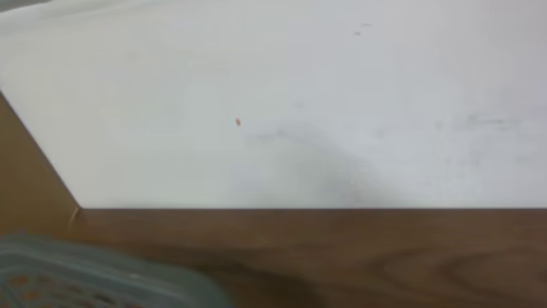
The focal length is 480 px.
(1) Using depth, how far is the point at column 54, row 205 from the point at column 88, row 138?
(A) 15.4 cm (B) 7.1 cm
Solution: A
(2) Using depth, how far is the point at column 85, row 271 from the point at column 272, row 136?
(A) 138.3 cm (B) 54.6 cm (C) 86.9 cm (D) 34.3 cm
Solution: D
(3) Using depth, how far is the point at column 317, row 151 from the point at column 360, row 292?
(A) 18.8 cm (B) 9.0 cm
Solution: A
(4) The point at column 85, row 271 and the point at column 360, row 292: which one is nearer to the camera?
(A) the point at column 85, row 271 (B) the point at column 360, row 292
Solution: A
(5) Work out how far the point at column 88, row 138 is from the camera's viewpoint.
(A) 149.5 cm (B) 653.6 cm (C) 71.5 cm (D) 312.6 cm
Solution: C
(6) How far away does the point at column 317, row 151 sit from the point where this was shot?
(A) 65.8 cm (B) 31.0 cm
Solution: A
